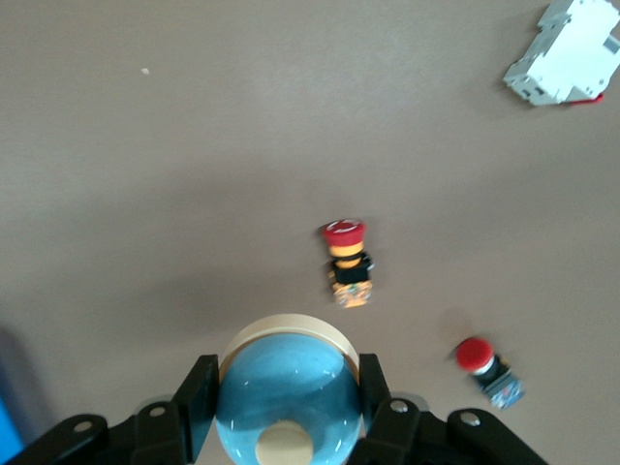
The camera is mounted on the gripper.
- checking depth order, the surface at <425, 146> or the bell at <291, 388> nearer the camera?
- The bell at <291, 388>.
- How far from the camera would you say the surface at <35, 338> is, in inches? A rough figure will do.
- 14 in.
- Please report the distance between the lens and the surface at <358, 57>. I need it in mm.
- 320 mm.
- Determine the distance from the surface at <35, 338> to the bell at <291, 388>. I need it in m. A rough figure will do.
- 0.36 m.
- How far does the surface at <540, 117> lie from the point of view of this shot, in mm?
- 346 mm.
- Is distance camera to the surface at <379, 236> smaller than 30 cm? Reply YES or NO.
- NO.
